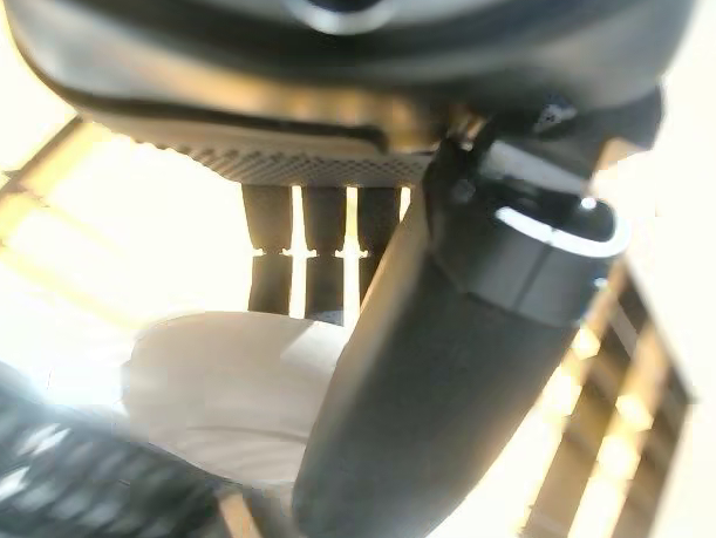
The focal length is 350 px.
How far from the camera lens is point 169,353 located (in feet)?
0.357

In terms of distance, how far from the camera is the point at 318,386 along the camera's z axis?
95 mm

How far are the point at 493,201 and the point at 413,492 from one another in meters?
0.063

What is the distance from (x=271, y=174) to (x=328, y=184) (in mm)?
15

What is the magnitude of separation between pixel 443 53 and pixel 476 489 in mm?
87

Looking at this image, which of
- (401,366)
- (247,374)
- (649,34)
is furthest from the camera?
(247,374)

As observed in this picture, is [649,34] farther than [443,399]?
No

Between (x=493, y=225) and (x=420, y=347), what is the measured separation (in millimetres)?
23

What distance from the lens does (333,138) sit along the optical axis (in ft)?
0.207

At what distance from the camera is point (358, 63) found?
4.5cm

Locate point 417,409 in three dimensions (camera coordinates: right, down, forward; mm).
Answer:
(11, 26, 65)

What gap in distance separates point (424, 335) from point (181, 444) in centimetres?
9.3

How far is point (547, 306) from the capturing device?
0.056 metres

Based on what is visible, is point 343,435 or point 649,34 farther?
point 343,435

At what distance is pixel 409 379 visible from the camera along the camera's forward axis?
0.063m

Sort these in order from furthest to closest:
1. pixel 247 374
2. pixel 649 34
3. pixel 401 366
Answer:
1. pixel 247 374
2. pixel 401 366
3. pixel 649 34

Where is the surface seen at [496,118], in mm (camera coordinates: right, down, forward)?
(21, -22, 54)

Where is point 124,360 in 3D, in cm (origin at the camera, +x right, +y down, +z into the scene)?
(-7.2, 2.9, 11.2)

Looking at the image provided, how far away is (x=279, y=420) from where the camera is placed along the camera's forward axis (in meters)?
0.098

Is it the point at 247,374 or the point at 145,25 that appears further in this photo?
the point at 247,374

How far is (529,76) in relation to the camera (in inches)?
1.83

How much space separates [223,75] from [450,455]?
0.074 metres

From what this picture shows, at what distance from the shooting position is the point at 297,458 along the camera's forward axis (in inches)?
3.91
